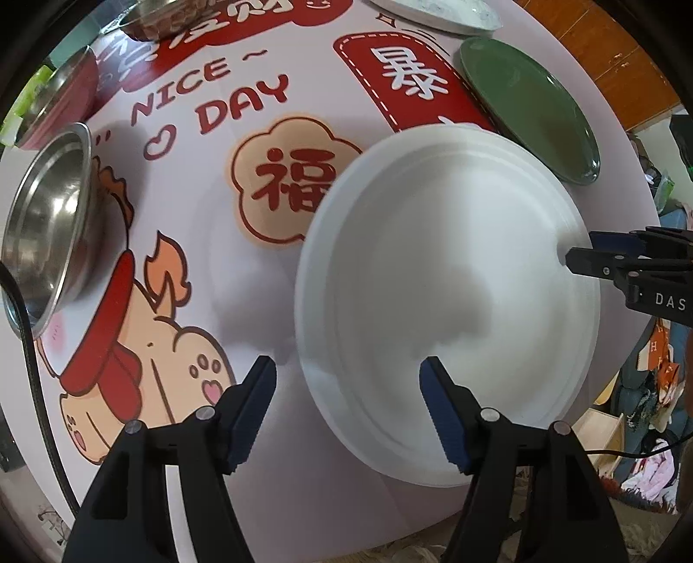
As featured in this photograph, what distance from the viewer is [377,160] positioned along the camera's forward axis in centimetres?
12.6

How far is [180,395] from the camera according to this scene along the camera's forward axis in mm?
130

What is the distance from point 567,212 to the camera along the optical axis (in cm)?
13.9

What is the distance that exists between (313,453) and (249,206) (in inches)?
5.80

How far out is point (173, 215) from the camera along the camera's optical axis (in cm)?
13.3

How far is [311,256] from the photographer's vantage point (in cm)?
12.2

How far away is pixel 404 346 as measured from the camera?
0.142m

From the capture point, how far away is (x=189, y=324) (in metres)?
0.132

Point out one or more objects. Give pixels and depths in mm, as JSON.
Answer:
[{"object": "round white ridged plate", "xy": [446, 299], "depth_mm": 145}]

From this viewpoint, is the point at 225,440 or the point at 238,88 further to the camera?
the point at 238,88

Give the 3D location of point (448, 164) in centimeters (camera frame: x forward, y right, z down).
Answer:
(13.7, 6.2, -7.7)

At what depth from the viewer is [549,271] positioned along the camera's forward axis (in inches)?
6.02

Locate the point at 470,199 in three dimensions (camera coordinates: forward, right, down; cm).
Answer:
(14.7, 7.9, -6.0)

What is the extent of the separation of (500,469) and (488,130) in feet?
0.704

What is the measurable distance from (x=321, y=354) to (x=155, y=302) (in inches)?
4.15

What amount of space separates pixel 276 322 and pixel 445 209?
11.8cm

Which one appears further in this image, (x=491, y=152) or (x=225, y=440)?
(x=491, y=152)
